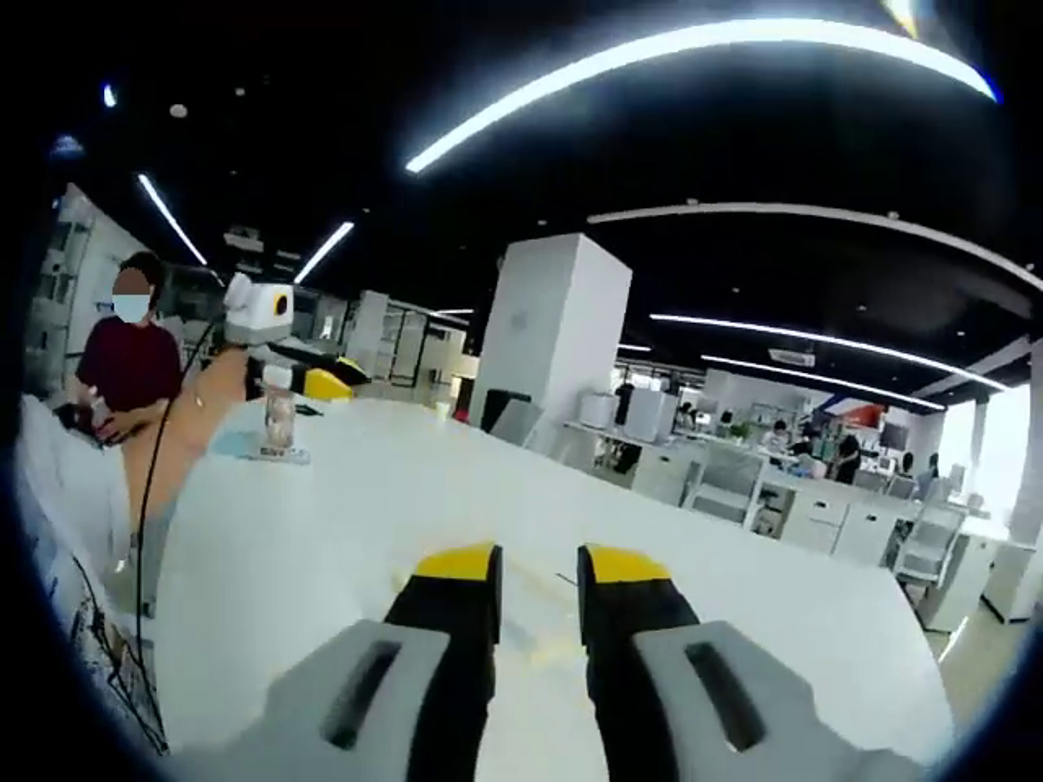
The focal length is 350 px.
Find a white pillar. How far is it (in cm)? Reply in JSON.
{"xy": [559, 302], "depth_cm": 319.2}
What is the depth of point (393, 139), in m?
2.131
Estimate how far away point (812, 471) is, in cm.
220.8
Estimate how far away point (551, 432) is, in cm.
326.0
